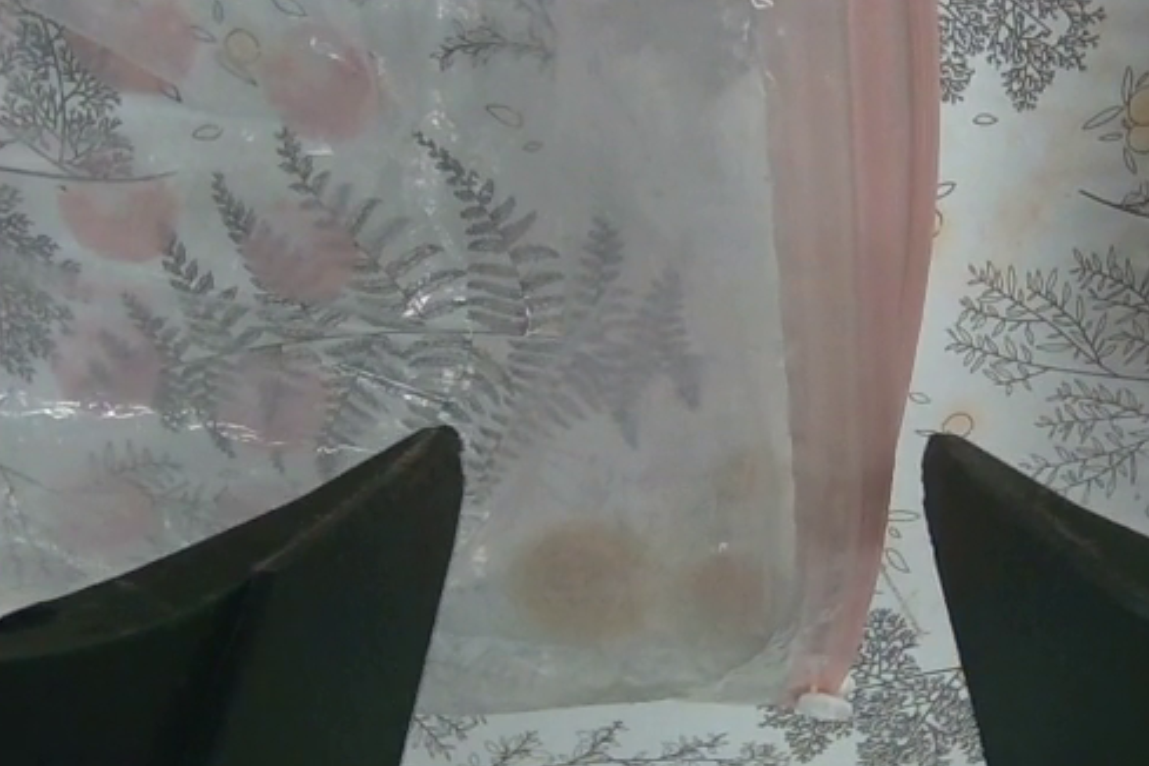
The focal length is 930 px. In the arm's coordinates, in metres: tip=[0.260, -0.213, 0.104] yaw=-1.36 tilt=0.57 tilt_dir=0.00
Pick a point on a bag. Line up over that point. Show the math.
Bag: pixel (485, 102)
Going straight down, the gripper lands at: (650, 307)
Gap right in the image ~ -0.037 m
Gap up in the image ~ 0.050 m
Image right, in the arm's axes = (cos(yaw), sin(yaw)) = (cos(-1.36), sin(-1.36)) = (0.209, -0.978)
Image up, in the arm's axes = (-sin(yaw), cos(yaw)) = (0.978, 0.209)
Move = gap right * image right + gap up * image up = -0.037 * (0.209, -0.978) + 0.050 * (0.978, 0.209) = (0.041, 0.047) m
Target = tip + move = (0.260, -0.213) + (0.041, 0.047) = (0.301, -0.166) m
Length of the move = sqrt(0.041**2 + 0.047**2) = 0.062 m
Lined up to begin with (within 0.02 m)? 0.062 >= 0.02, so no
